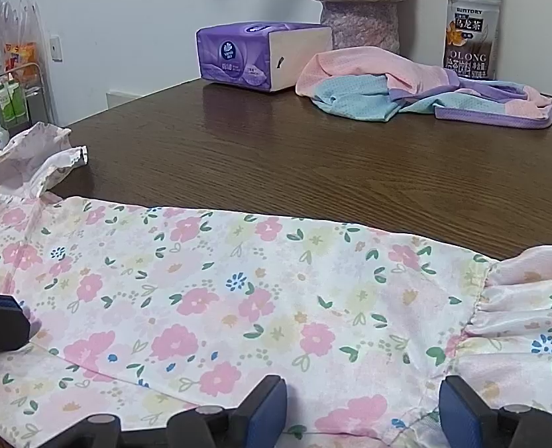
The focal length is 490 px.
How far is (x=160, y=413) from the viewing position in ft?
0.541

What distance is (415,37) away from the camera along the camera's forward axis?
637 mm

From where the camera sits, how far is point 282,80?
0.521 meters

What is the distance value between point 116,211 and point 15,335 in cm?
10.5

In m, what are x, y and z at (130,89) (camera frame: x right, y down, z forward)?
(-0.393, -0.357, 1.251)

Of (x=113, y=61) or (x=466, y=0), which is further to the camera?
(x=113, y=61)

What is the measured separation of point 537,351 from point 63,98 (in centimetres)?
175.8

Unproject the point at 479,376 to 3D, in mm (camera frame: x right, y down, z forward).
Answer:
(63, 48, 141)

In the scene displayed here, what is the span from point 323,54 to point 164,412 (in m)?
0.449

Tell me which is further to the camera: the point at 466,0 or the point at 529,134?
the point at 466,0

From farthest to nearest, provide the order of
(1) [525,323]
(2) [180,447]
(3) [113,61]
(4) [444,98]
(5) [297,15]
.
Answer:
1. (3) [113,61]
2. (5) [297,15]
3. (4) [444,98]
4. (1) [525,323]
5. (2) [180,447]

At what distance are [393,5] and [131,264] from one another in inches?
19.97

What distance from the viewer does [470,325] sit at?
167 mm

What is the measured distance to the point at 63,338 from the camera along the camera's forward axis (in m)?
0.203

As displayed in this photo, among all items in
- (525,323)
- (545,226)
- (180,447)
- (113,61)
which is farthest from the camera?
(113,61)

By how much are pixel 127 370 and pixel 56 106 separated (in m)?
1.750

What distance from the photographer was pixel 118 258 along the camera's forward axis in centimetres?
24.5

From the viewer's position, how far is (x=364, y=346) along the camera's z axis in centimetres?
17.6

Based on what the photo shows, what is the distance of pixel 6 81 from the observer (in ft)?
4.907

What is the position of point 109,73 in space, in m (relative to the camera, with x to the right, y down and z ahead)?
(-0.480, -0.427, 1.308)

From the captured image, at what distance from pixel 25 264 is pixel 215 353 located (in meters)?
0.148

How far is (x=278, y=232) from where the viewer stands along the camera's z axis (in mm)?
233
